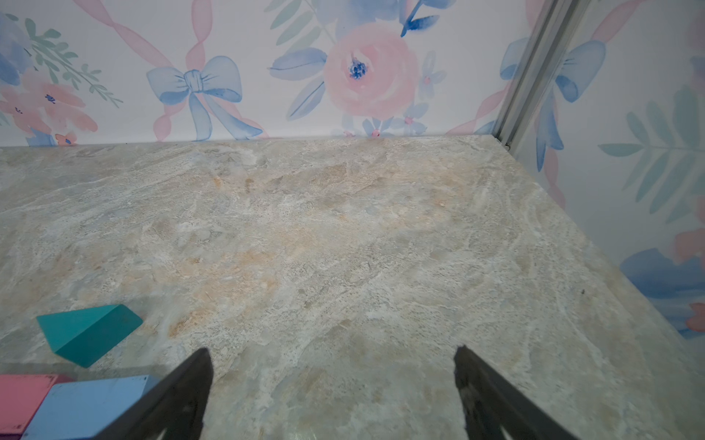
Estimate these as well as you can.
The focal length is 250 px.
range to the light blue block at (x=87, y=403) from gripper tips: 17 cm
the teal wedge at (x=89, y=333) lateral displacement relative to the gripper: 17 cm left
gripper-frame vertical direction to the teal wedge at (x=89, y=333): down
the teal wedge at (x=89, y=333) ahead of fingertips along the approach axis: 6 cm
